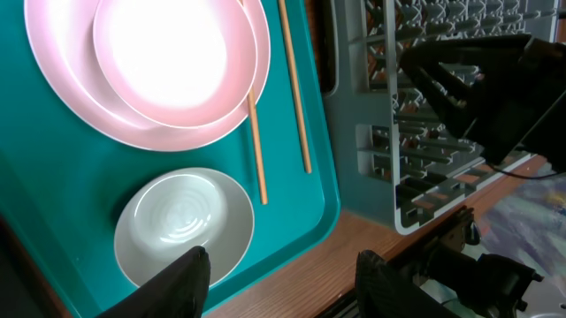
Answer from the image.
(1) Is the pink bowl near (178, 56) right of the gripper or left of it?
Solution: left
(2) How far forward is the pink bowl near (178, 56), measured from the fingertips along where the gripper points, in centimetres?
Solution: approximately 19.9 cm
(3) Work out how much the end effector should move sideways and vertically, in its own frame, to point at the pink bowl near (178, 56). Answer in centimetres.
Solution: 9.4 cm to the left; 4.2 cm up
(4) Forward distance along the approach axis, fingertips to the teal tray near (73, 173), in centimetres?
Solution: approximately 13.7 cm
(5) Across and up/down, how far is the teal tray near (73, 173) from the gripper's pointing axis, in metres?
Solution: 0.175 m to the left; 0.043 m down
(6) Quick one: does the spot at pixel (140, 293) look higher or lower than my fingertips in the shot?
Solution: lower
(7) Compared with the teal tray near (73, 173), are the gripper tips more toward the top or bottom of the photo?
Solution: bottom
